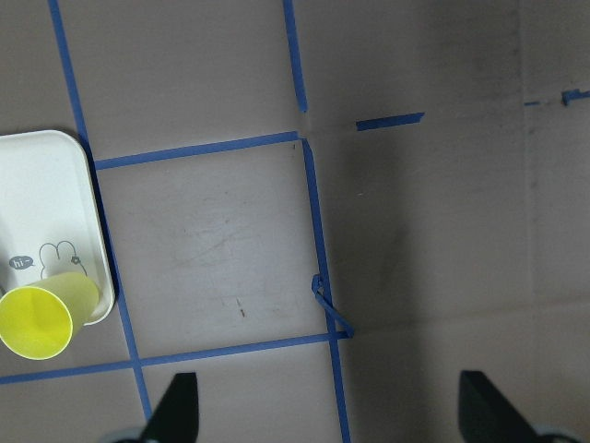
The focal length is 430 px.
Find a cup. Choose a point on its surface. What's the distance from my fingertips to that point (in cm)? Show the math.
Where the fingertips would meet: pixel (330, 376), depth ≈ 16.0 cm
Cup: pixel (43, 313), depth ≈ 47.1 cm
Forward = object depth - fingertip depth = 47.1 - 16.0 = 31.1 cm
Right of the fingertips ≈ -29.5 cm
Down from the fingertips ≈ 4.4 cm
Distance = √(forward² + right² + down²) = √(31.1² + (-29.5)² + 4.4²) = 43.1 cm
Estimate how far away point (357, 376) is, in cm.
52.3
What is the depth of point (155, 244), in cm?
49.0
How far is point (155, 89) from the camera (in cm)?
45.7
